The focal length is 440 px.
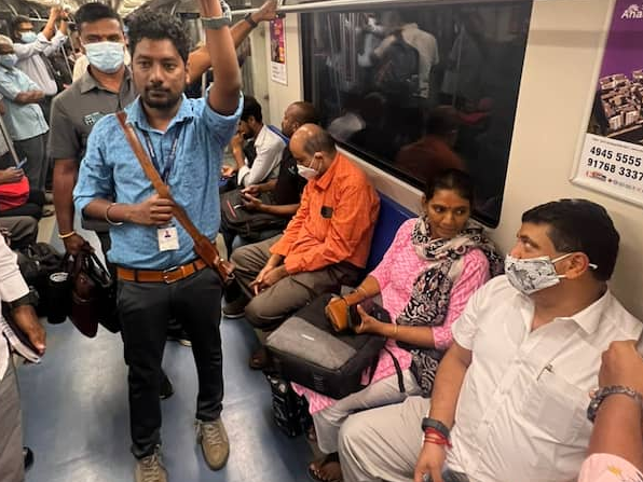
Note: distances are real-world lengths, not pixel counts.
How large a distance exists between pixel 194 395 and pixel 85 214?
145 centimetres

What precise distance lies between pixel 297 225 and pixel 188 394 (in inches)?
51.8

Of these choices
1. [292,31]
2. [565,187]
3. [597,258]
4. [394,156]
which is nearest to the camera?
[597,258]

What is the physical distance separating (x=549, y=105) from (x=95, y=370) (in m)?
3.04

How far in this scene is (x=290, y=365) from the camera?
205 centimetres

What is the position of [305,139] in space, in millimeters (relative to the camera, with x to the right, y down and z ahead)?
(-106, -673, 2925)

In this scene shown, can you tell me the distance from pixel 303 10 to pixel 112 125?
1208 millimetres

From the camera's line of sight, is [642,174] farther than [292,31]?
No

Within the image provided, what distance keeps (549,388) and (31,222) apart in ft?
11.7

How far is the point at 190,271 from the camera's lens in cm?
191

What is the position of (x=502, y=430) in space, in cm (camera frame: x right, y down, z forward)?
(61, 64, 152)

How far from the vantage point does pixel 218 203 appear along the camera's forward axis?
1.98 meters

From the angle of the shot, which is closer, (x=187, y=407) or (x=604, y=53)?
(x=604, y=53)

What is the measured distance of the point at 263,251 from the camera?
3349mm

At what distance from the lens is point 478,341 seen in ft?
5.57

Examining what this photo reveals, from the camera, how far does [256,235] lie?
363 centimetres

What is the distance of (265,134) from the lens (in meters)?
4.00

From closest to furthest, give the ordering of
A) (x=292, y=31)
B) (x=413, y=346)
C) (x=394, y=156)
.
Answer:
(x=413, y=346) < (x=394, y=156) < (x=292, y=31)

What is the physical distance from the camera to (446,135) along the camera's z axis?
2.57m

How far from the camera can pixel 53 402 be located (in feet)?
8.78

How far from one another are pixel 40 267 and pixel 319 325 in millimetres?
1704

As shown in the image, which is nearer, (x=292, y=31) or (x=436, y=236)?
(x=436, y=236)

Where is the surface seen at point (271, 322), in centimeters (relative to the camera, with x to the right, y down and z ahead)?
(-32, 51, 277)
